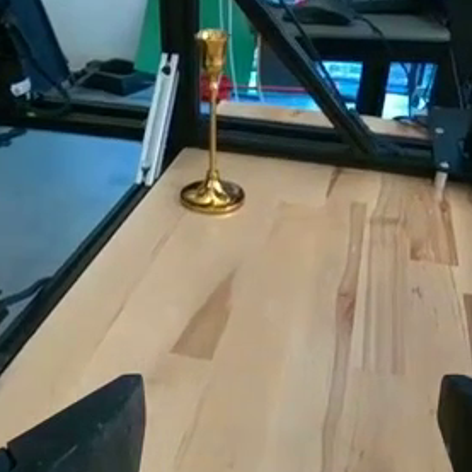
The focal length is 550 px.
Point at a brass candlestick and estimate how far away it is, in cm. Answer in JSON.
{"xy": [212, 196], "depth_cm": 56.1}
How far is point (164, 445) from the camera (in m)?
0.331
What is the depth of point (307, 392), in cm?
36.9
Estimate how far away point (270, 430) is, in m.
0.343
